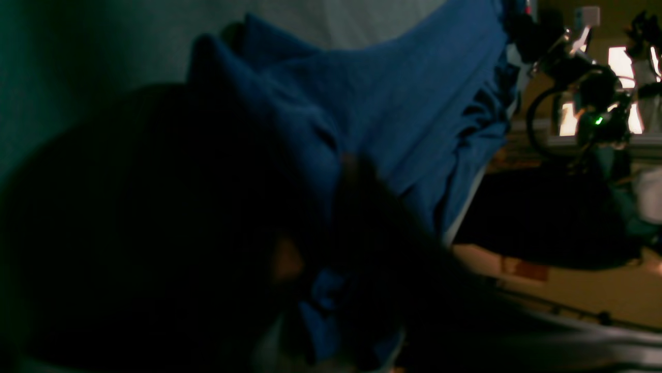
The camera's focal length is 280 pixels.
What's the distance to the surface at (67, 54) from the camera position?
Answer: 7.1cm
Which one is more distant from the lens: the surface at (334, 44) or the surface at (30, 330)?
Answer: the surface at (334, 44)
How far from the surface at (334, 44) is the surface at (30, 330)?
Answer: 15.6cm
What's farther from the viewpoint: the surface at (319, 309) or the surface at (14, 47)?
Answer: the surface at (319, 309)
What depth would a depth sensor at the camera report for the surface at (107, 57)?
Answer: 7.7cm
